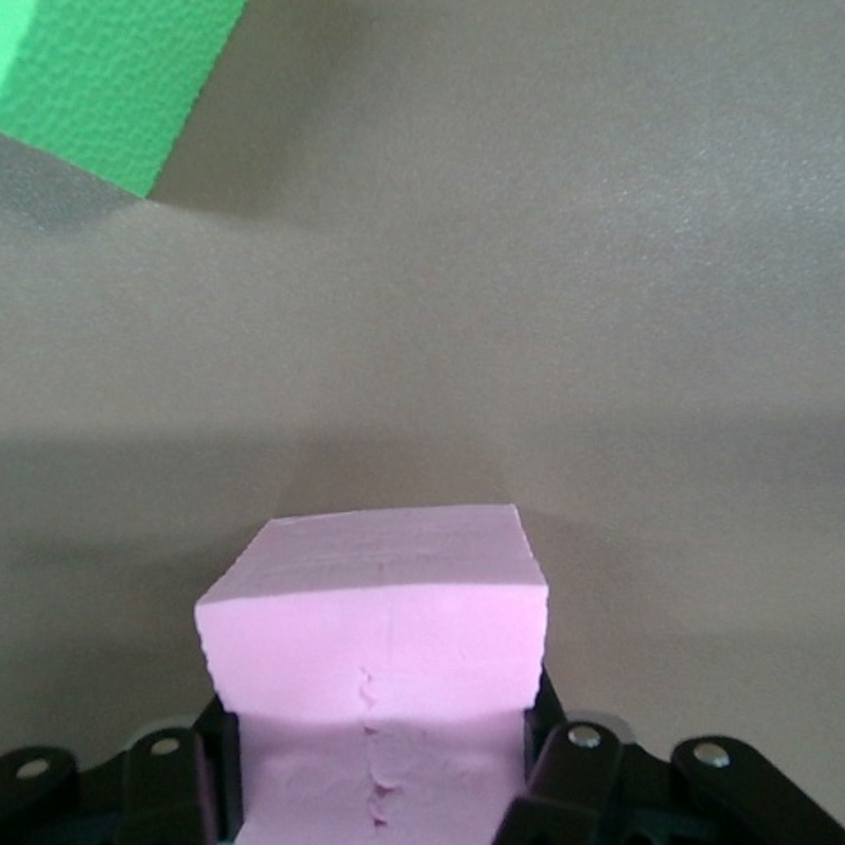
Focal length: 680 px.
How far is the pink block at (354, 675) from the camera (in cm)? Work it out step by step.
Real span: about 5.8 cm
Edge pixels: (212, 675), (539, 675)
Span in pixels = 539 - 212 = 327 px
Distance = focal length * real span / span in pixels = 680 * 5.8 / 327 = 12.1 cm
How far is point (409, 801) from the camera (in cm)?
12.4
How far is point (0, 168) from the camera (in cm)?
16.8
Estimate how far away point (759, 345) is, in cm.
17.2
